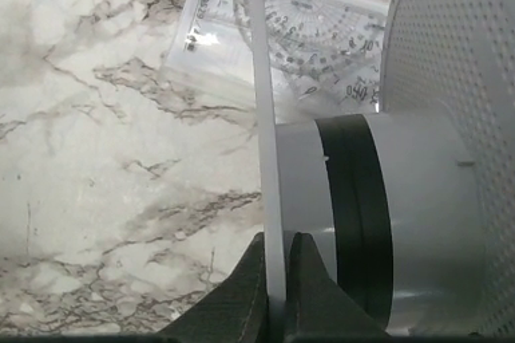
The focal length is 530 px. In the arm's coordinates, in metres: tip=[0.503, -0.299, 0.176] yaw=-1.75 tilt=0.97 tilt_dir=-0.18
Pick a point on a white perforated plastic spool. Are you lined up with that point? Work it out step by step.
White perforated plastic spool: pixel (475, 47)
Going straight down, the gripper lands at: (299, 235)
Error right in the picture ≈ 0.052 m
Error up in the picture ≈ 0.055 m
Picture right, in the arm's axes = (cos(yaw), sin(yaw)) = (cos(-1.75), sin(-1.75)) = (-0.178, -0.984)
Picture up, in the arm's axes = (-sin(yaw), cos(yaw)) = (0.984, -0.178)
Move = error right × picture right + error up × picture up = 0.052 × (-0.178, -0.984) + 0.055 × (0.984, -0.178) = (0.045, -0.061) m
Target = tip + move = (0.503, -0.299) + (0.045, -0.061) = (0.548, -0.360) m
Length of the move = √(0.045² + (-0.061)²) = 0.076 m
Lined up (within 0.02 m)? 0.076 ≥ 0.02, so no
